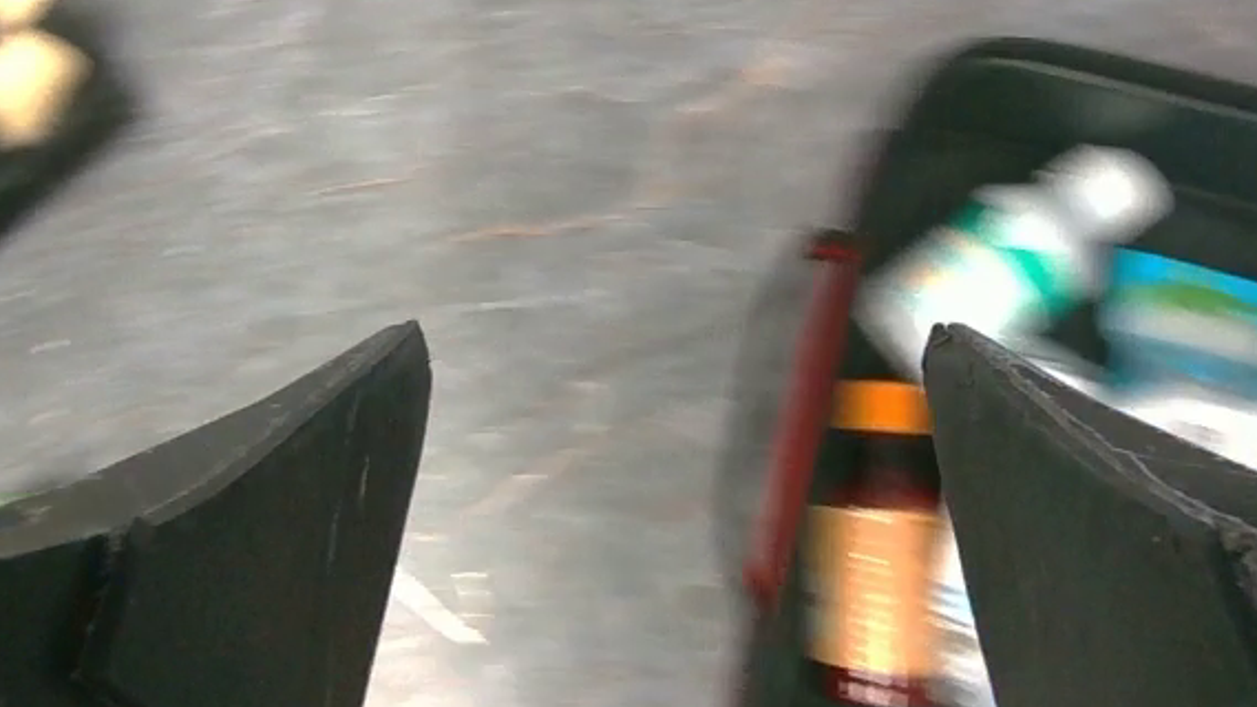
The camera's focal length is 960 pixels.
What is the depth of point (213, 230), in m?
0.382
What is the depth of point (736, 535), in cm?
34.8
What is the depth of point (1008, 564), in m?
0.112
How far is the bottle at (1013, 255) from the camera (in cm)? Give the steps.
Real size ~ 4.7 cm
Edges: (975, 197), (1055, 317)
Size in the image = sqrt((1055 - 975)**2 + (317 - 197)**2) = 144 px
Depth = focal length * real size / size in the image = 960 * 4.7 / 144 = 31.3 cm
